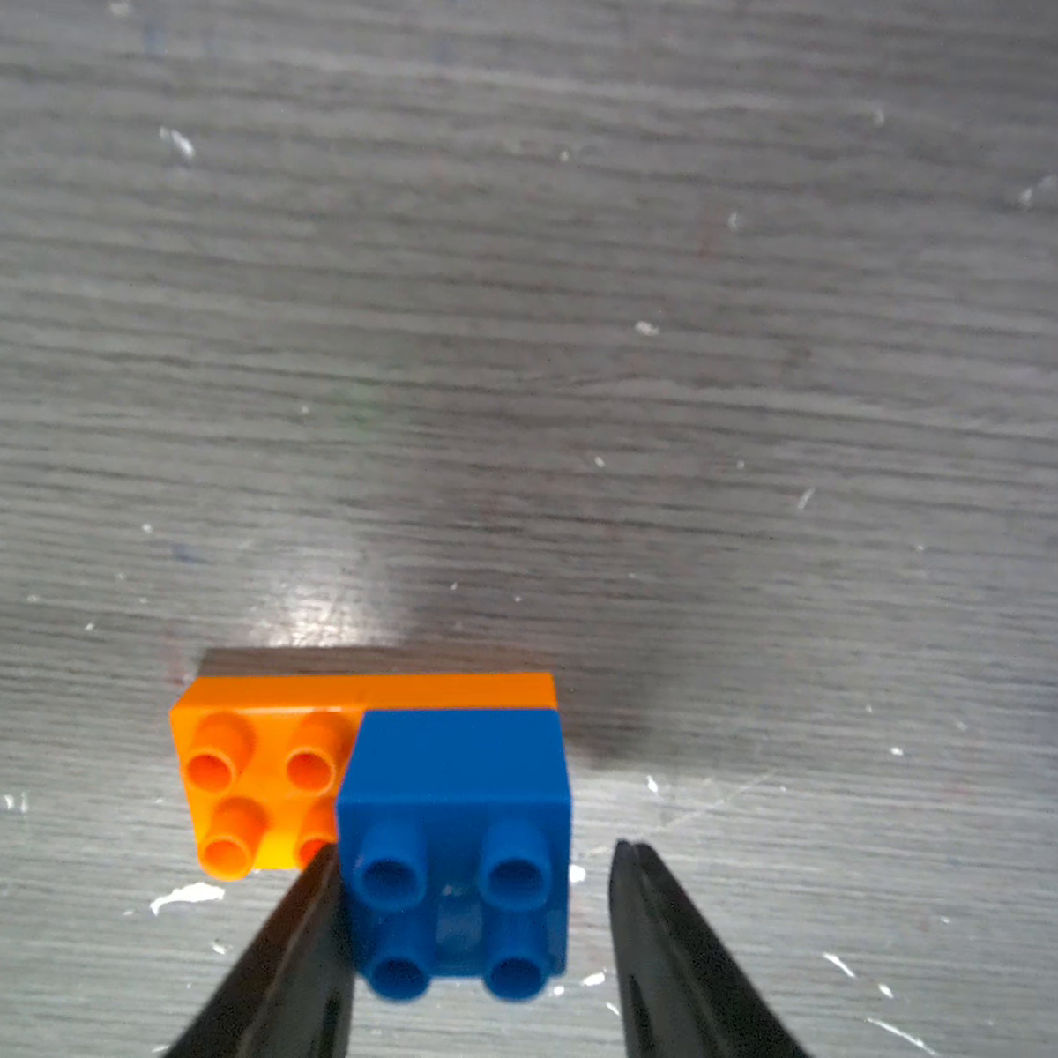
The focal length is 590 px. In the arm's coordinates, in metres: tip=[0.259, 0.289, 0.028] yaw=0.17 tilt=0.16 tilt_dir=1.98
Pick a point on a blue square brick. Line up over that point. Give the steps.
Blue square brick: pixel (459, 780)
Spot straight below the gripper: (512, 869)
Error right in the picture ≈ -0.007 m
Error up in the picture ≈ 0.022 m
Picture right, in the arm's axes = (cos(yaw), sin(yaw)) = (cos(0.17), sin(0.17)) = (0.986, 0.169)
Picture up, in the arm's axes = (-sin(yaw), cos(yaw)) = (-0.169, 0.986)
Move = error right * picture right + error up * picture up = -0.007 * (0.986, 0.169) + 0.022 * (-0.169, 0.986) = (-0.011, 0.021) m
Goal = tip + move = (0.259, 0.289) + (-0.011, 0.021) = (0.248, 0.310) m
Length of the move = sqrt((-0.011)^2 + 0.021^2) = 0.024 m
Already lined up (within 0.02 m)? 0.024 >= 0.02, so no
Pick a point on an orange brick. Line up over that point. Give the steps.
Orange brick: pixel (249, 770)
Spot straight below the gripper: (512, 869)
Error right in the picture ≈ -0.044 m
Error up in the picture ≈ 0.012 m
Picture right, in the arm's axes = (cos(yaw), sin(yaw)) = (cos(0.17), sin(0.17)) = (0.986, 0.169)
Picture up, in the arm's axes = (-sin(yaw), cos(yaw)) = (-0.169, 0.986)
Move = error right * picture right + error up * picture up = -0.044 * (0.986, 0.169) + 0.012 * (-0.169, 0.986) = (-0.045, 0.004) m
Goal = tip + move = (0.259, 0.289) + (-0.045, 0.004) = (0.214, 0.293) m
Length of the move = sqrt((-0.045)^2 + 0.004^2) = 0.045 m
Already lined up (within 0.02 m)? 0.045 >= 0.02, so no
